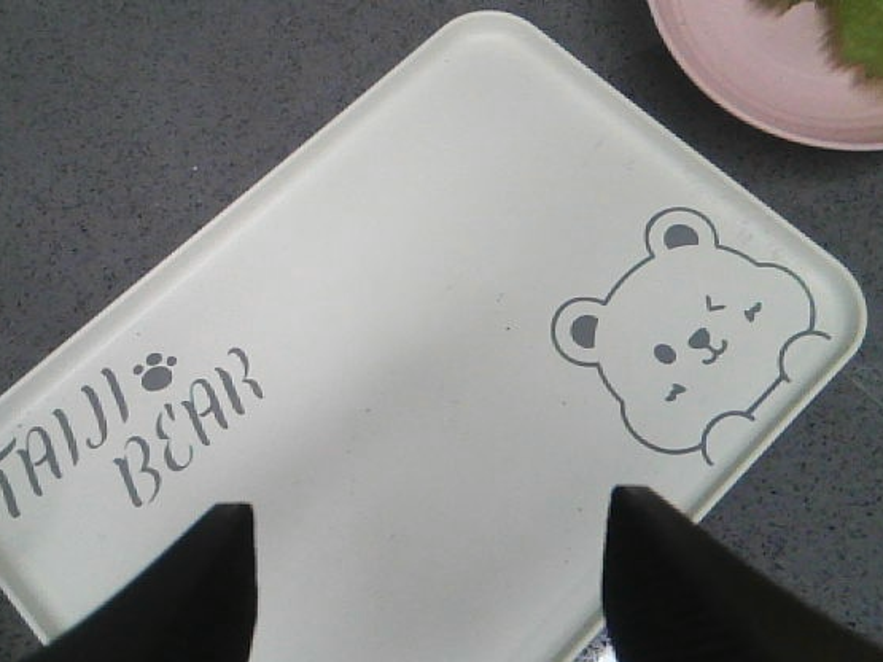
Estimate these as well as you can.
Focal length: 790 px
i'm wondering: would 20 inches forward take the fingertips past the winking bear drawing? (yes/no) Yes
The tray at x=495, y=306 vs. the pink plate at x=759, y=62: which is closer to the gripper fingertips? The tray
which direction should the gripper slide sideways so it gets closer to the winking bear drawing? Right
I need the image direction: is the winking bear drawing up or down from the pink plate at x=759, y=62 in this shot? Down
